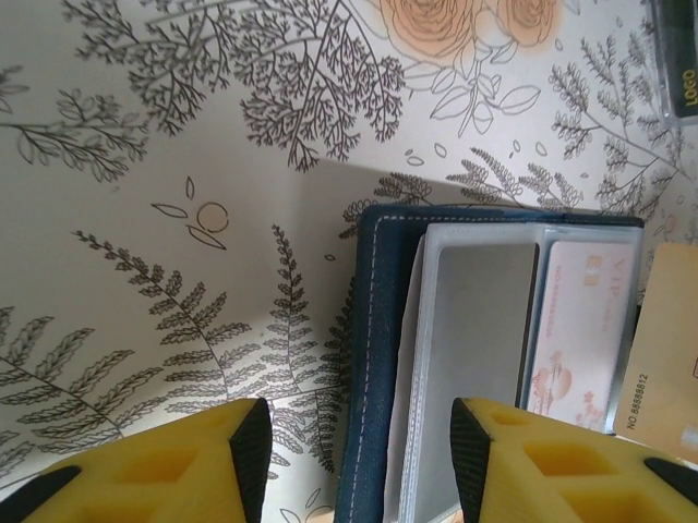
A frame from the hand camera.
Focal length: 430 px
Please tell me the depth of the tan credit card at (x=668, y=339) as seen from the camera. In cm, please. Roughly is fine. Digits only.
17
From where this photo was taken, how far away is the spot at (x=276, y=469), in cm? Roughly is fine. Digits only.
12
Is the spot at (x=288, y=301) less than 6.6 cm from the camera? (Y/N)
N
At what distance from the camera does the spot at (x=654, y=189) appear, in cm? Roughly is fine. Digits only.
20
whats closer to the camera the spot at (x=179, y=307) or the spot at (x=600, y=284)
spot at (x=179, y=307)
how far between the tan credit card at (x=668, y=339) and the spot at (x=161, y=70)
In cm, please. Roughly is fine. Digits only.
20
What distance separates the spot at (x=179, y=307) from the spot at (x=477, y=195), in cm? Roughly is fine. Digits only.
10
